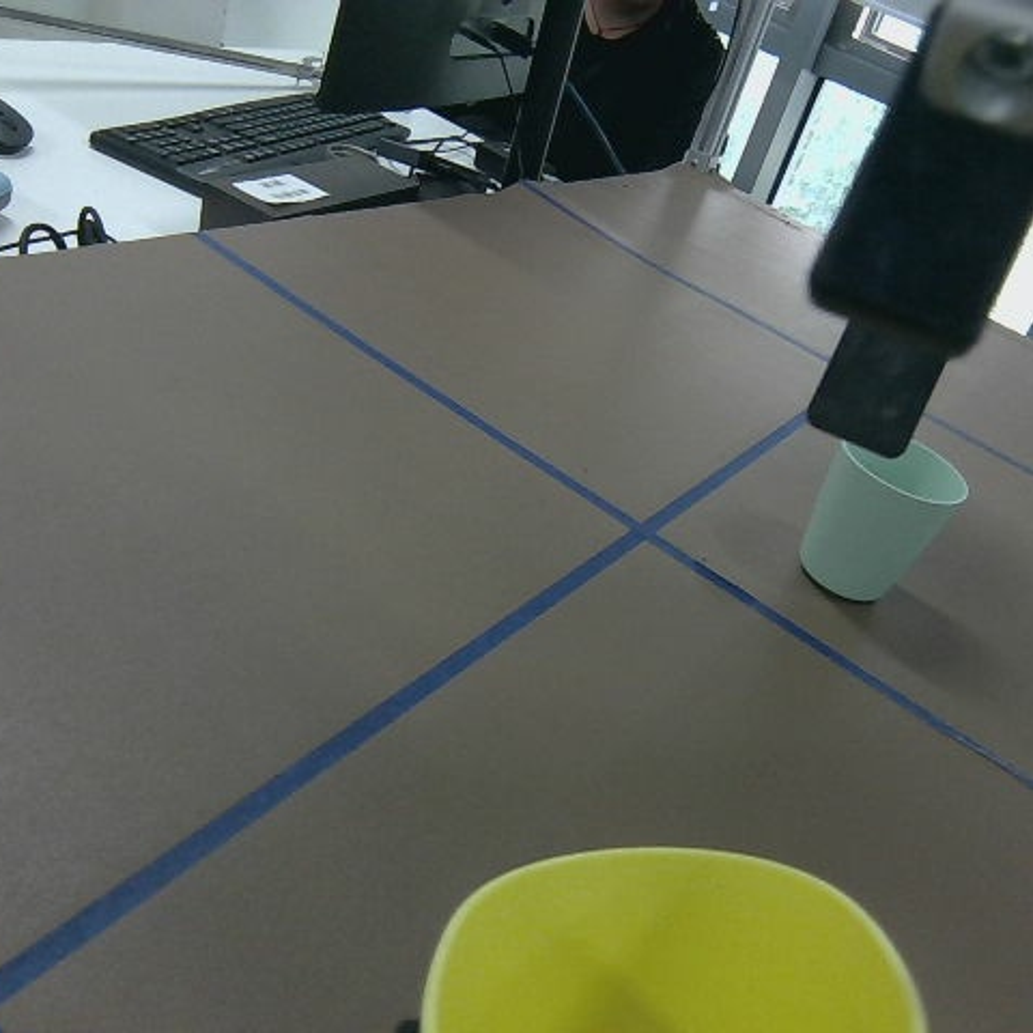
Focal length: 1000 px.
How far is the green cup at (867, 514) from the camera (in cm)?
60.3
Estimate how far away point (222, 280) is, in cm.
67.3
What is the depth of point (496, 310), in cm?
77.0
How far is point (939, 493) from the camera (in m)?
0.587
